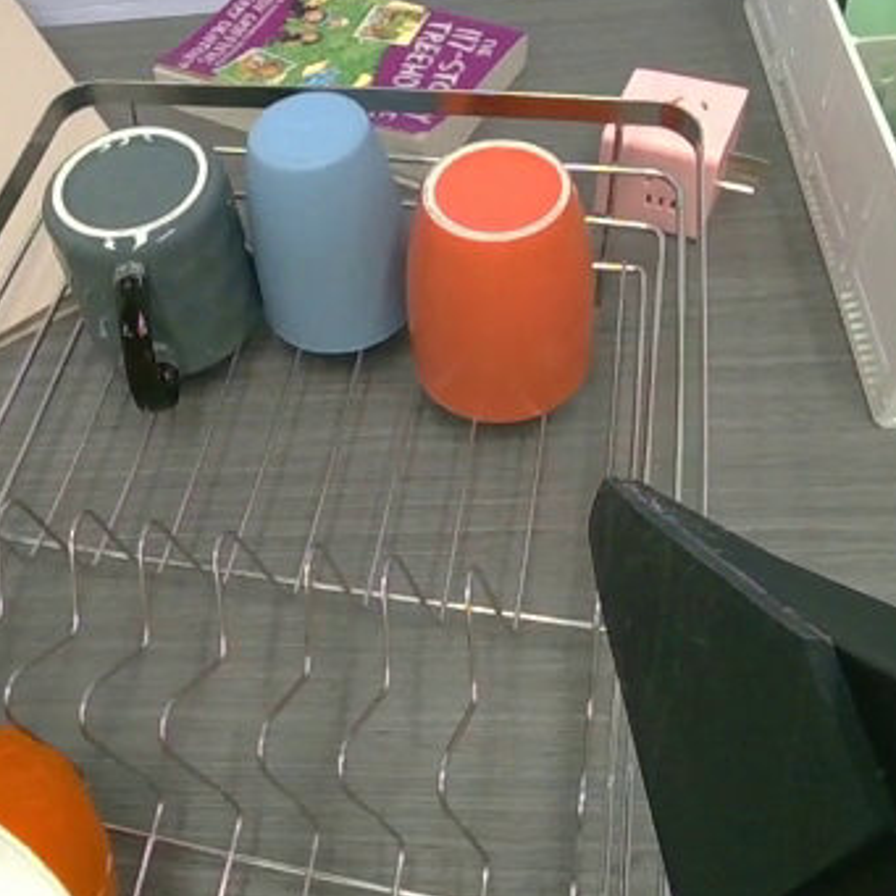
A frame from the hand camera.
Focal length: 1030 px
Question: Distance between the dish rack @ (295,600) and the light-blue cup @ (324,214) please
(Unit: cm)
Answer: 16.7 cm

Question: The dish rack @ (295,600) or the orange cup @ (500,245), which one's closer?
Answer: The orange cup

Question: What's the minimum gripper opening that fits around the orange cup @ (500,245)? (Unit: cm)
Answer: 7.4 cm

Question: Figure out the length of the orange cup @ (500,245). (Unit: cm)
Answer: 12.2 cm

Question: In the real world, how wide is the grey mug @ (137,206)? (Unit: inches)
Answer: 3.2 in

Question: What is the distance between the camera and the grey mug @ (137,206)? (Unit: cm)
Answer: 44.4 cm

